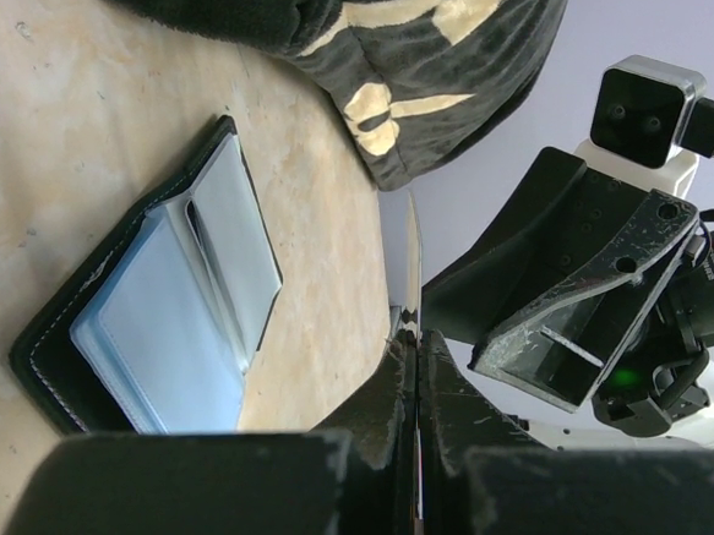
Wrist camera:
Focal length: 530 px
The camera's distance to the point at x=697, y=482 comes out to 1.2 inches.
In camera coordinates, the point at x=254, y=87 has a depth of 12.2 inches.
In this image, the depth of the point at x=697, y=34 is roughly 23.6 inches.
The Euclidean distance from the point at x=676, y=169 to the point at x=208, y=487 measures 10.5 inches.
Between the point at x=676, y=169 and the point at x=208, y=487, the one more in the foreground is the point at x=208, y=487.
